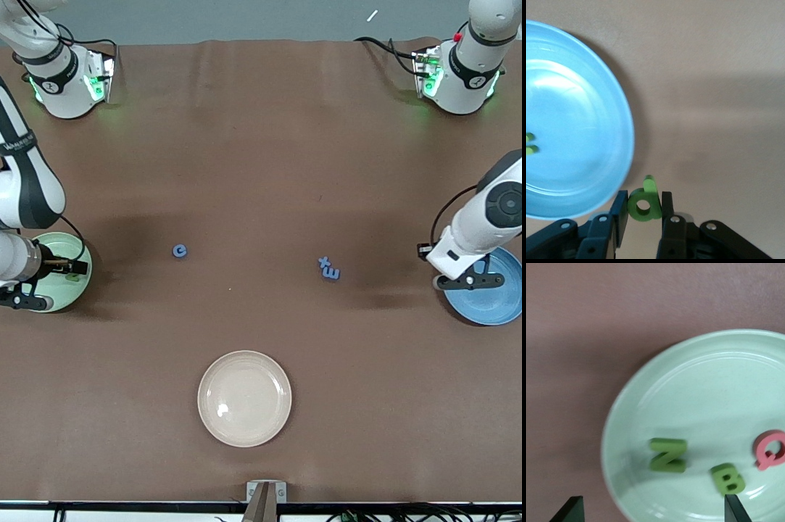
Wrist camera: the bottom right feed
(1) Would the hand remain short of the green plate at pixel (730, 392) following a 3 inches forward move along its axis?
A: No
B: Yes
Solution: A: No
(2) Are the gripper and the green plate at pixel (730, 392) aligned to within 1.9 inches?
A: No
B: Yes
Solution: A: No
